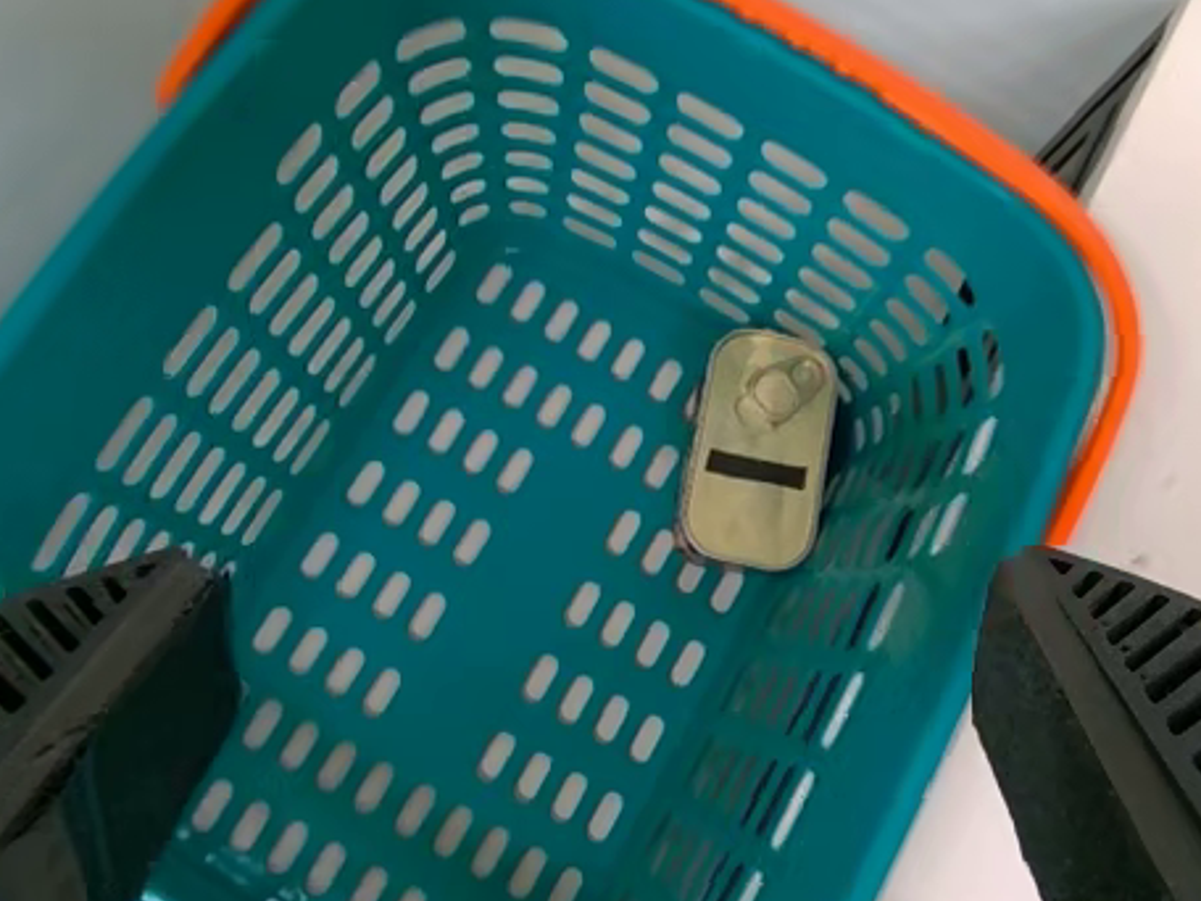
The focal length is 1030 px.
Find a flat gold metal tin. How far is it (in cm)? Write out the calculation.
Location: (759, 454)
Edge pixels: (740, 568), (776, 334)
Size in the image = √((776 − 740)² + (568 − 334)²) = 237 px
Actual size ≈ 10.2 cm
Distance from the camera = focal length × actual size ÷ size in the image = 1030 × 10.2 ÷ 237 = 44.3 cm
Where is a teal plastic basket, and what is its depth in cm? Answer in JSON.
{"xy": [1036, 333], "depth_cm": 32.3}
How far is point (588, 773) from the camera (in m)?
0.44
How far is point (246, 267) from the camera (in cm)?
31.8
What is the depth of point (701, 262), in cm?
44.2
